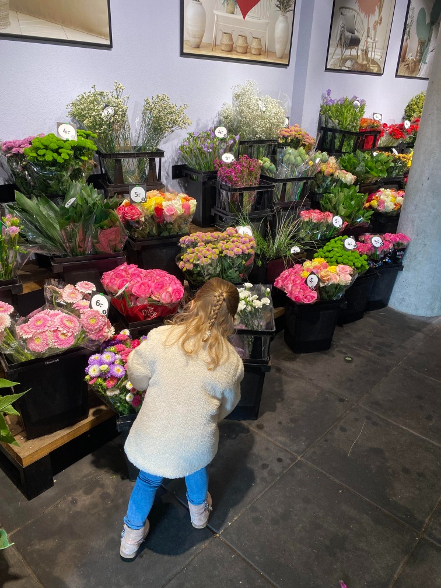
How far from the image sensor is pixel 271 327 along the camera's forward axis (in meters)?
2.23

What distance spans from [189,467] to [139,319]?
2.92ft

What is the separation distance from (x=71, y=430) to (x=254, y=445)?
2.96 ft

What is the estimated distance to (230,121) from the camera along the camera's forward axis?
11.8 feet

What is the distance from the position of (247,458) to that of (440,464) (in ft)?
3.21

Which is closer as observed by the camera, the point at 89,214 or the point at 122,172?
the point at 89,214

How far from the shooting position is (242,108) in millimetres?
3469

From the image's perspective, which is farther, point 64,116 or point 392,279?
point 392,279

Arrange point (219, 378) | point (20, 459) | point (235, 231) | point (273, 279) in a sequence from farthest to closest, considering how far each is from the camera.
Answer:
point (273, 279) > point (235, 231) > point (20, 459) > point (219, 378)

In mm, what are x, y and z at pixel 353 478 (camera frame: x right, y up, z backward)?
(634, -878, -1981)

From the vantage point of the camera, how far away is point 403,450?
85.2 inches

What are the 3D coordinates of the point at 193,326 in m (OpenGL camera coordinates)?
(-0.09, -0.11, -1.40)

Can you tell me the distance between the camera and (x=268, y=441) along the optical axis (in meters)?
2.18

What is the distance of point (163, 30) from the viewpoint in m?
3.08

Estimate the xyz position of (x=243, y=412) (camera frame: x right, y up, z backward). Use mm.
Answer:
(126, -647, -2283)

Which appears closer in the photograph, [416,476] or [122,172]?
[416,476]

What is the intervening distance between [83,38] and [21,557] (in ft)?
9.53

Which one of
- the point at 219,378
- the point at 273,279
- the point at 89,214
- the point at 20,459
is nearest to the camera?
the point at 219,378

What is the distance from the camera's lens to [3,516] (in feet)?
5.70

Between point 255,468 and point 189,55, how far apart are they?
9.98 feet

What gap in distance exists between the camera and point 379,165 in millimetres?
4141

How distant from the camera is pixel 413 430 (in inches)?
90.0

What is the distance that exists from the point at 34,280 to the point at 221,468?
1.52 meters
